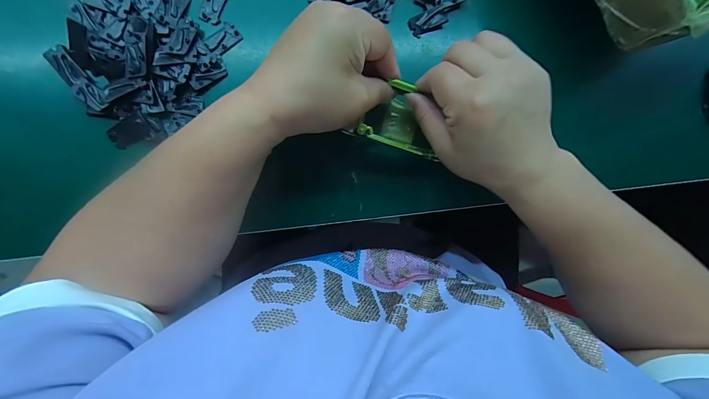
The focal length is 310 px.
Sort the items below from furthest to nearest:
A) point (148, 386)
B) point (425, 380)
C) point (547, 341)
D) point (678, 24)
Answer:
point (678, 24), point (547, 341), point (425, 380), point (148, 386)

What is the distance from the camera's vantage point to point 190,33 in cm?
26.0

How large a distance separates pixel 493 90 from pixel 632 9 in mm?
157

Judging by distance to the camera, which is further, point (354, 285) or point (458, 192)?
point (458, 192)

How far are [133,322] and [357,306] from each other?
0.139 metres

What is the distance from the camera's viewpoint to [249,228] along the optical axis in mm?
274

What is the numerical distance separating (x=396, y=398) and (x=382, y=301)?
7.5cm

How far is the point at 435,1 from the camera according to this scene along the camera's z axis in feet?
0.947

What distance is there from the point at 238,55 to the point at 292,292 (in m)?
0.215

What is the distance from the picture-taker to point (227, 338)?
16.0cm

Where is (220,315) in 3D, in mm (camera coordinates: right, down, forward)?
(-76, 66, 175)

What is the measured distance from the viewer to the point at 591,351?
198mm

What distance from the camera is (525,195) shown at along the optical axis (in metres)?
0.236

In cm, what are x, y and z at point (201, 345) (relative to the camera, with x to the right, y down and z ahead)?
(-7.7, 7.4, 15.5)

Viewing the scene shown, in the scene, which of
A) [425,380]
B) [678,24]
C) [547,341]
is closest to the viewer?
[425,380]

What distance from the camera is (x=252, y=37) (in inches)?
10.84

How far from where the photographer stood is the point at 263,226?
279 mm

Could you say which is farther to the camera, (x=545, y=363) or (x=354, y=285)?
(x=354, y=285)

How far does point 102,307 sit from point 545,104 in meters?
0.324

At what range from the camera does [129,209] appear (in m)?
0.204

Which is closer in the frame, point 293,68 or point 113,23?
point 293,68

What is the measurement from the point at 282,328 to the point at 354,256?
10.7cm

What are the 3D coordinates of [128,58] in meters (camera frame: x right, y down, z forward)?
(-0.186, -0.116, 0.252)
